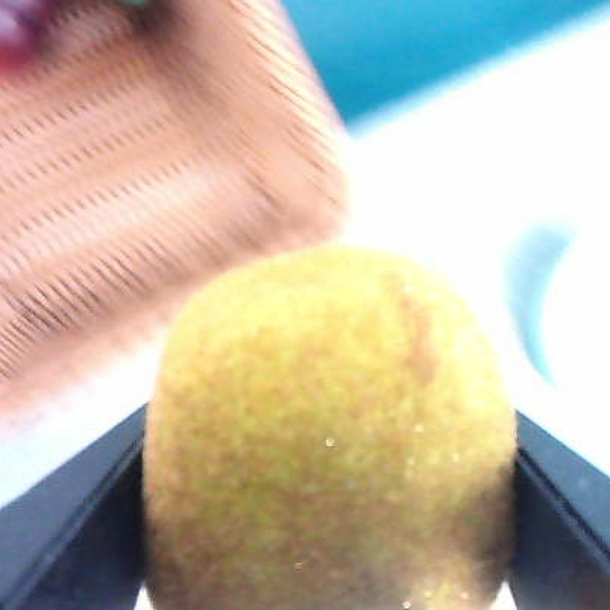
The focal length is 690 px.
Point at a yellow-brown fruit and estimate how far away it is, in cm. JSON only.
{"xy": [330, 430], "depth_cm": 8.0}
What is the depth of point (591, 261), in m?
0.385
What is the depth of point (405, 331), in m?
0.086
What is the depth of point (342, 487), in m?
0.079
